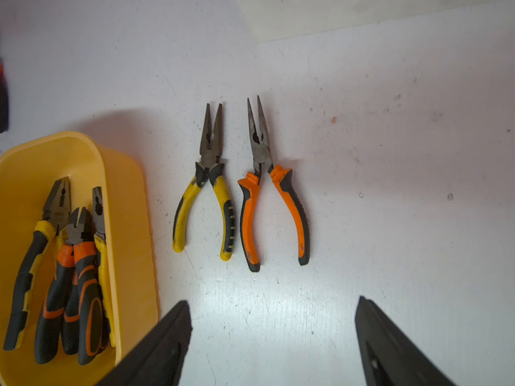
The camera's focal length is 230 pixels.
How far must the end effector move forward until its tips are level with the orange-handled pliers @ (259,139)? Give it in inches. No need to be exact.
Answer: 7 in
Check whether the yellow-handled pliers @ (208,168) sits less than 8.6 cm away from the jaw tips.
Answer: No
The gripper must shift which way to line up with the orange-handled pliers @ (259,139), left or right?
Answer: Left
